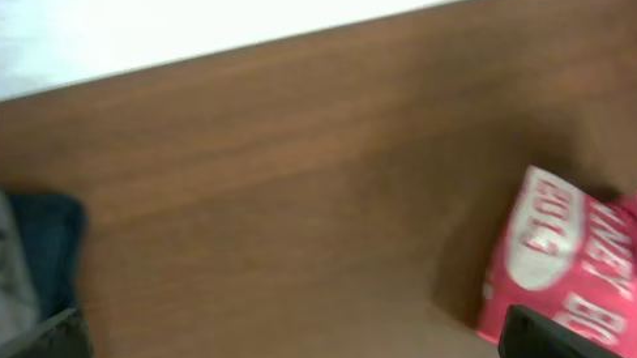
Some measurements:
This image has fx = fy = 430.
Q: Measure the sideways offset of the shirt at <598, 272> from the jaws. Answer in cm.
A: 26.2 cm right
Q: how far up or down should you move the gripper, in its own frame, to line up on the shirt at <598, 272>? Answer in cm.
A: 16.1 cm down
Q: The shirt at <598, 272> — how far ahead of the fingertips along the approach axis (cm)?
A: 22.4 cm
